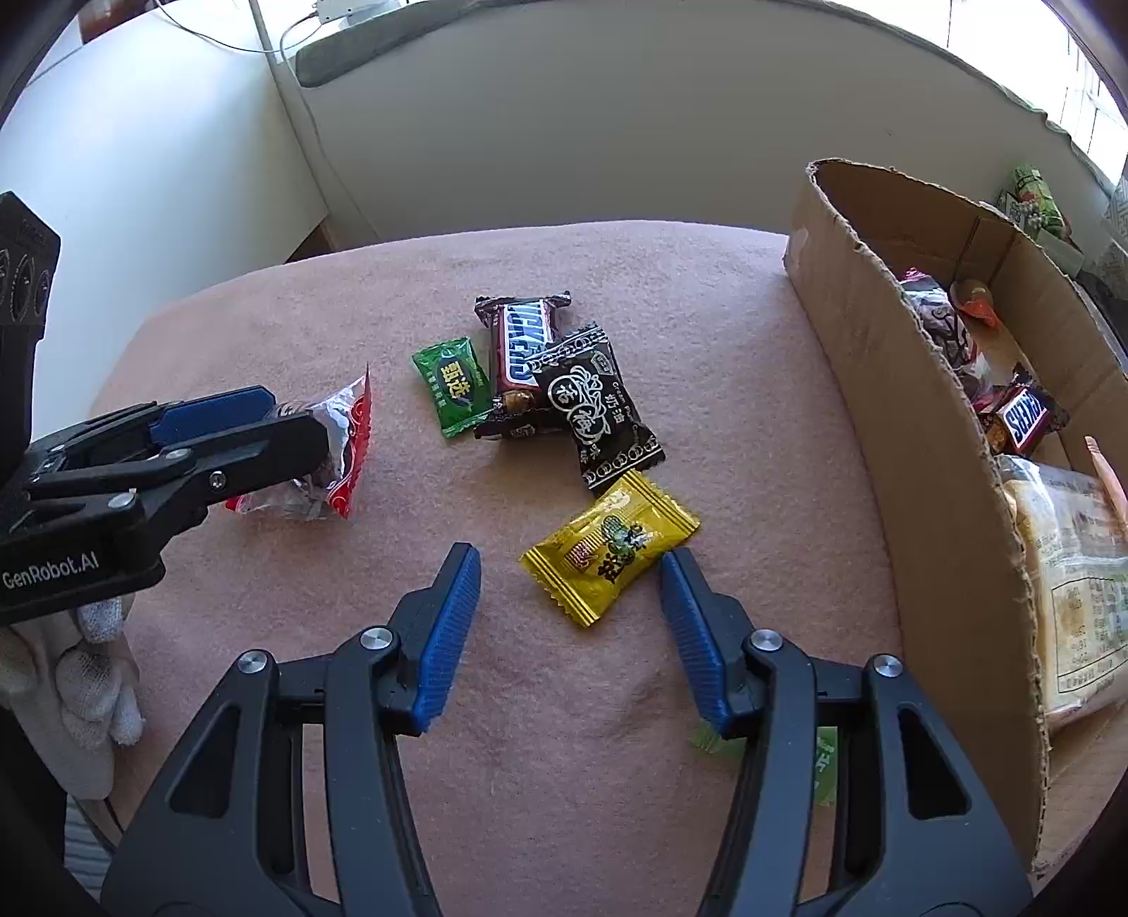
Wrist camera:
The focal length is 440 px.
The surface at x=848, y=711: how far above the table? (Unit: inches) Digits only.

1.6

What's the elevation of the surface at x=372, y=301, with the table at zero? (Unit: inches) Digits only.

0.0

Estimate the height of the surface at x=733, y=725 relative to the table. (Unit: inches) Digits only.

1.7

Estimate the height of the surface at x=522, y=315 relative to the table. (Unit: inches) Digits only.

0.7

